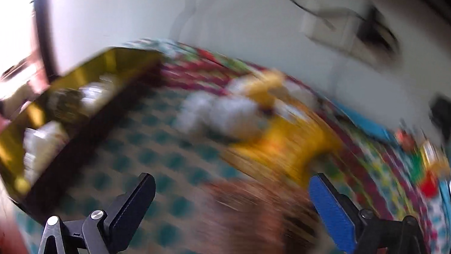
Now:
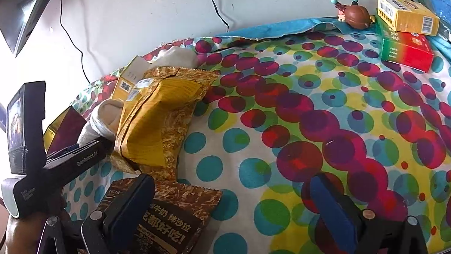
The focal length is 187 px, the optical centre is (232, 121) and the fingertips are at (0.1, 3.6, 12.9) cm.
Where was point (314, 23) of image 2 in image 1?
[385, 135]
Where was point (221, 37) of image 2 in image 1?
[336, 105]
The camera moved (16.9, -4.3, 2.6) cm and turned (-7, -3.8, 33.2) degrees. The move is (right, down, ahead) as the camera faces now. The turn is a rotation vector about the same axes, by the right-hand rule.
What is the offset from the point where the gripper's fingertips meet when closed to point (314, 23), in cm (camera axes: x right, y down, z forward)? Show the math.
Same point in image 1: (385, 135)
Lens distortion: too large to triangulate
Estimated depth ≈ 24.4 cm
Right of the camera ≈ 12.9 cm
Down from the camera ≈ -15.6 cm
Offset = (right, down, depth) - fingertips = (12.9, -15.6, 24.4) - (0.1, 3.6, 12.9) = (12.8, -19.2, 11.5) cm
Would the fingertips close on that exact spot? no
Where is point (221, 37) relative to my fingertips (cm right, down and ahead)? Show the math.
Same point in image 1: (336, 105)
Lens distortion: too large to triangulate
Estimated depth ≈ 25.6 cm
Right of the camera ≈ -1.7 cm
Down from the camera ≈ -12.5 cm
Offset = (right, down, depth) - fingertips = (-1.7, -12.5, 25.6) - (0.1, 3.6, 12.9) = (-1.8, -16.1, 12.7) cm
Would the fingertips close on that exact spot? no
